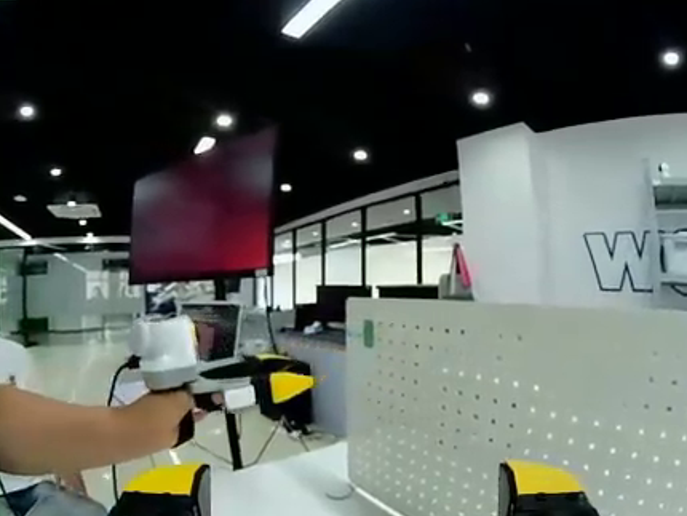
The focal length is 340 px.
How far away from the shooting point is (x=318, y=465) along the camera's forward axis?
632mm

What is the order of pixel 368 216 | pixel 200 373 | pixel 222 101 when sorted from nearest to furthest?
1. pixel 200 373
2. pixel 222 101
3. pixel 368 216

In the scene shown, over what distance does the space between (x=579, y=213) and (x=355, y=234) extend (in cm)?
337.9

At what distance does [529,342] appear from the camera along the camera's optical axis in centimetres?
31.2

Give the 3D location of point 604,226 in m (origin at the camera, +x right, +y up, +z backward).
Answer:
(2.009, 0.340, -2.046)

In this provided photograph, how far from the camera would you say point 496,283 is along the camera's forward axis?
255.3 centimetres

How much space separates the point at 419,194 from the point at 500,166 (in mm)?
1756

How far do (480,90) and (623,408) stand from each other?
8.627 ft

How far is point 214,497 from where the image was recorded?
0.48 meters

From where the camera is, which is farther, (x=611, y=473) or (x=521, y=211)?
(x=521, y=211)

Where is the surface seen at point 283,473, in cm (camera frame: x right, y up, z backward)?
(-13.0, -44.3, -59.1)

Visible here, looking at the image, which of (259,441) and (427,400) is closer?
(427,400)

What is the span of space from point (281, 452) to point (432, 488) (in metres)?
2.12

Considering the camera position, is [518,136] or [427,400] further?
[518,136]

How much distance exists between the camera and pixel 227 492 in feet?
1.64

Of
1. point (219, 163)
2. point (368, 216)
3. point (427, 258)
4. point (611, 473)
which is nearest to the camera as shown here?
point (611, 473)

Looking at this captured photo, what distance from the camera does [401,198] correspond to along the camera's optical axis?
4.54m

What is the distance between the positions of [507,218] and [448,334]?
2464 millimetres

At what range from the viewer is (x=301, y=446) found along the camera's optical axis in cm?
225.0

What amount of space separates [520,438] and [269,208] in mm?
631

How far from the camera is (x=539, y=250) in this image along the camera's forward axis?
231.8 cm

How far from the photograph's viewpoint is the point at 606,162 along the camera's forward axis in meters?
2.04

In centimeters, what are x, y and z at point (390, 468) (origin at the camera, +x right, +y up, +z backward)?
(7.6, -33.8, -46.3)
